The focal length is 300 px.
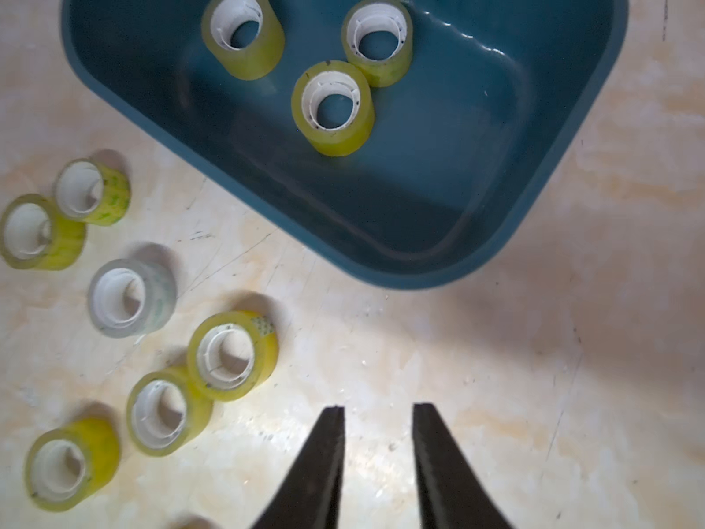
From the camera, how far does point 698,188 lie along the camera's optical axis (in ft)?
0.511

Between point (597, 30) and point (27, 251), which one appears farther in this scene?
point (27, 251)

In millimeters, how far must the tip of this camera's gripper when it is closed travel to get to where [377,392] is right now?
88

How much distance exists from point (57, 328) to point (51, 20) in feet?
0.742

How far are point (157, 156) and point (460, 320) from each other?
234 mm

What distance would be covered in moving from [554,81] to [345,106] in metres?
0.122

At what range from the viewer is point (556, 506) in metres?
0.156

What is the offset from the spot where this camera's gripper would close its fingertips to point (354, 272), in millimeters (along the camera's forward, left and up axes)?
(25, 6, 47)

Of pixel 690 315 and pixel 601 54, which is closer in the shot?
pixel 601 54

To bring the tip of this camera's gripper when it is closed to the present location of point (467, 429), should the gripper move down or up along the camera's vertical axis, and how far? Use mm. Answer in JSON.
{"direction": "down", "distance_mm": 39}

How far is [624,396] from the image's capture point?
155mm

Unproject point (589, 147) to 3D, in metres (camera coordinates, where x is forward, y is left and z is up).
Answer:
(0.168, -0.143, 0.065)

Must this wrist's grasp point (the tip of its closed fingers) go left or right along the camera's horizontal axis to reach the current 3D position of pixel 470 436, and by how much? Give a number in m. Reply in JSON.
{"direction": "right", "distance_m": 0.061}

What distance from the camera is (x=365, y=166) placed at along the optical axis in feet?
0.624

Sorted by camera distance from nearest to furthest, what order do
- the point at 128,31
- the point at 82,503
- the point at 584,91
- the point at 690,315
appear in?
the point at 584,91
the point at 690,315
the point at 128,31
the point at 82,503

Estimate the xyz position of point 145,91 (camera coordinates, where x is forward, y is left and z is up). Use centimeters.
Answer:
(18.8, 12.5, 9.8)

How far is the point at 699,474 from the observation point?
0.145m

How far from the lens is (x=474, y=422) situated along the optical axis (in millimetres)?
168

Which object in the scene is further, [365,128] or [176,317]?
[176,317]

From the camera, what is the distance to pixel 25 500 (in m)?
0.215

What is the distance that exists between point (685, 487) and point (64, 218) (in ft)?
1.324

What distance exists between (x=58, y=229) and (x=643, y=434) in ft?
1.234

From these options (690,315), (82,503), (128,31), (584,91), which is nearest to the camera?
(584,91)

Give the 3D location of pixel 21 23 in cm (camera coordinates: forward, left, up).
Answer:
(25.5, 26.5, 18.1)

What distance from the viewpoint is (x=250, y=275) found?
0.201 m

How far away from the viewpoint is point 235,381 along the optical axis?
0.183 meters

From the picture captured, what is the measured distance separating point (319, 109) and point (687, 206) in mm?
227
